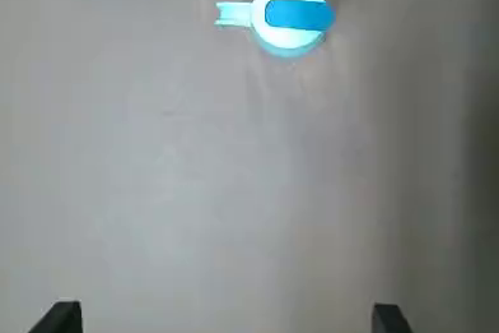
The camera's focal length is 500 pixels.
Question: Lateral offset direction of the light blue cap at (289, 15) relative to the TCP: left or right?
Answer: right

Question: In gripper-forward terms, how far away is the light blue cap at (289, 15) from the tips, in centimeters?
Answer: 25.3

